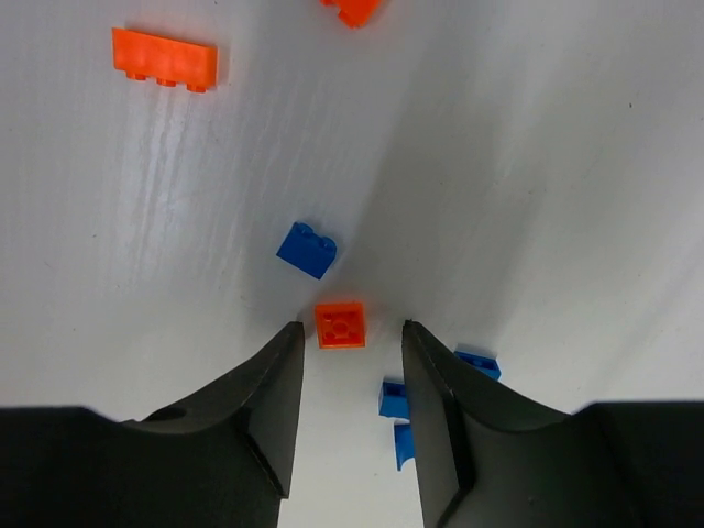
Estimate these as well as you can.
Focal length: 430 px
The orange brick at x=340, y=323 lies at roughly 15 centimeters from the camera.
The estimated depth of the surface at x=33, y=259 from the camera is 14 centimeters.
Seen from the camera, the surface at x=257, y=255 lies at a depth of 14 centimeters.
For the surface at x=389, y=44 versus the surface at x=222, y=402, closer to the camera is the surface at x=222, y=402.
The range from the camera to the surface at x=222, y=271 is 14 centimeters.
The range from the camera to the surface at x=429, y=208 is 13 centimeters.
